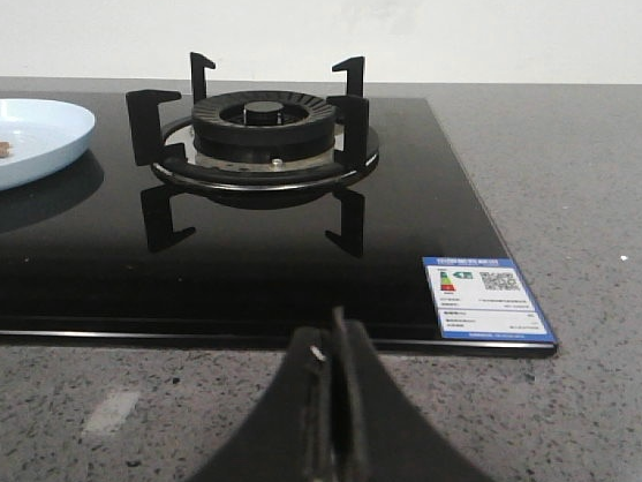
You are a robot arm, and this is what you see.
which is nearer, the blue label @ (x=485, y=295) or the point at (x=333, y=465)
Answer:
I'd say the point at (x=333, y=465).
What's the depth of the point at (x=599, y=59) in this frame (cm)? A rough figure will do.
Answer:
About 67 centimeters.
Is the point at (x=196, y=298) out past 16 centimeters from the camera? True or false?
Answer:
true
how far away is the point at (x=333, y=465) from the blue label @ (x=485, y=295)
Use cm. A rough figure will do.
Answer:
Straight line: 18 centimeters.
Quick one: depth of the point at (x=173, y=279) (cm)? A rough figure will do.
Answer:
Around 28 centimeters.
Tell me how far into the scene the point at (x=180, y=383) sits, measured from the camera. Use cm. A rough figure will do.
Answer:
It's 22 centimeters away.
